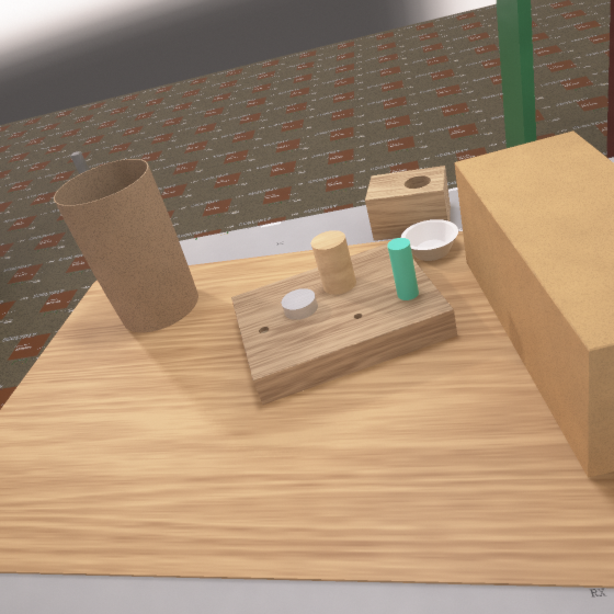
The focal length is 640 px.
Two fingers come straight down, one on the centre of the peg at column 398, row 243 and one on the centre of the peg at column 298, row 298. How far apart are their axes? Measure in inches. 3.5 inches
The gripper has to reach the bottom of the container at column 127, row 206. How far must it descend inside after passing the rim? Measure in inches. 5.3 inches
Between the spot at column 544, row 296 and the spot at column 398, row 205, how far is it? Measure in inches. 10.7 inches
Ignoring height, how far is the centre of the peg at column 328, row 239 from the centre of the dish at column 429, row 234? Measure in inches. 4.2 inches
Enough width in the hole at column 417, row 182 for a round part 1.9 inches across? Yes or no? no
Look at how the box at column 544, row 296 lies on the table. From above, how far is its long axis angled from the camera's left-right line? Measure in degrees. 85°
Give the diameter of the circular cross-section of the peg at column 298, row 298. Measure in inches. 1.1 inches
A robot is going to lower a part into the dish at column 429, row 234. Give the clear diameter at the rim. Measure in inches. 1.8 inches
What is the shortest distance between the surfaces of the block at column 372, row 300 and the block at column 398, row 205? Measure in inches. 1.9 inches
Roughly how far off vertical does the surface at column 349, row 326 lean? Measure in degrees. 90°
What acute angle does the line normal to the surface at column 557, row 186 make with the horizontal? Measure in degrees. 90°
